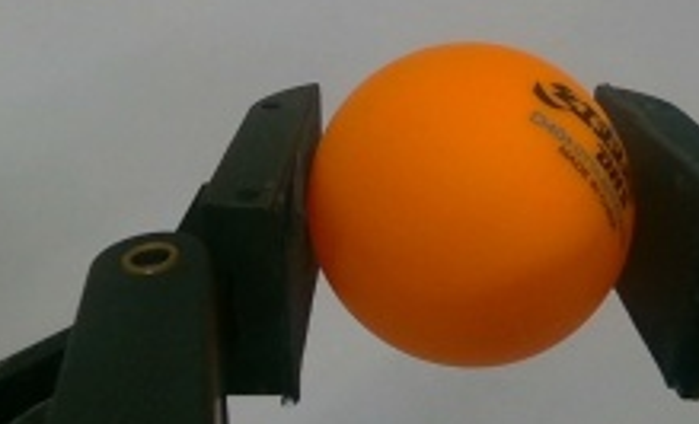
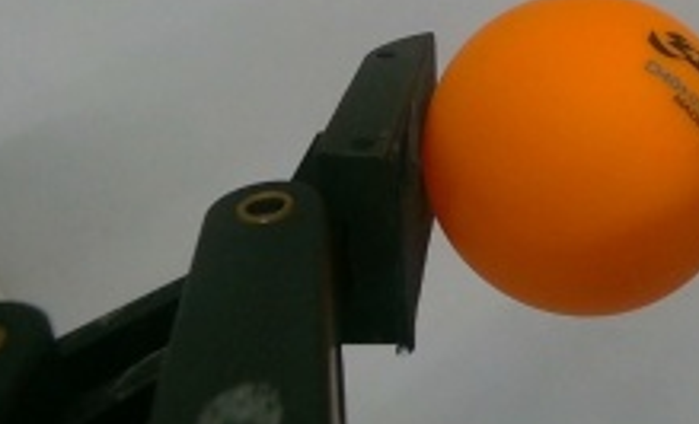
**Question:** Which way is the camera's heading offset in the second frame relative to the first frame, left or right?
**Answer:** left

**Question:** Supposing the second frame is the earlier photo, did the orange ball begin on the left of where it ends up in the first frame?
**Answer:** no

